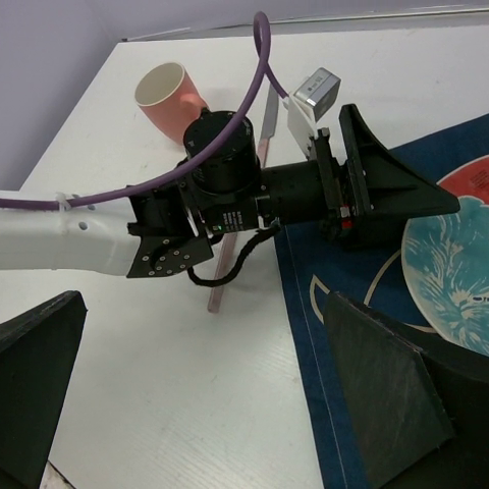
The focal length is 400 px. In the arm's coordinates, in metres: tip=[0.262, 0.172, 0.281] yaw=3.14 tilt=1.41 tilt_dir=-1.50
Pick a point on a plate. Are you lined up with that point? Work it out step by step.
Plate: pixel (481, 275)
Where the gripper would land if lowered vertically: (337, 406)
Offset right in the image: about 0.143 m
Offset up in the image: about 0.096 m
Image right, in the arm's axes = (cos(yaw), sin(yaw)) = (cos(3.14), sin(3.14)) = (-1.000, 0.002)
Image up, in the arm's axes = (-sin(yaw), cos(yaw)) = (-0.002, -1.000)
Move = offset right * image right + offset up * image up = 0.143 * (-1.000, 0.002) + 0.096 * (-0.002, -1.000) = (-0.143, -0.096) m
New position = tip + move = (0.262, 0.172) + (-0.143, -0.096) = (0.119, 0.076) m
Distance to move = sqrt((-0.143)^2 + (-0.096)^2) = 0.172 m
Lined up (within 0.02 m)? 0.172 >= 0.02, so no
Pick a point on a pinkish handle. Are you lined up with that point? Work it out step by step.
Pinkish handle: pixel (221, 271)
Where the gripper would land if lowered vertically: (337, 406)
Offset right in the image: about -0.109 m
Offset up in the image: about 0.161 m
Image right, in the arm's axes = (cos(yaw), sin(yaw)) = (cos(3.14), sin(3.14)) = (-1.000, 0.002)
Image up, in the arm's axes = (-sin(yaw), cos(yaw)) = (-0.002, -1.000)
Move = offset right * image right + offset up * image up = -0.109 * (-1.000, 0.002) + 0.161 * (-0.002, -1.000) = (0.109, -0.161) m
New position = tip + move = (0.262, 0.172) + (0.109, -0.161) = (0.371, 0.011) m
Distance to move = sqrt(0.109^2 + (-0.161)^2) = 0.194 m
Lined up (within 0.02 m)? 0.194 >= 0.02, so no
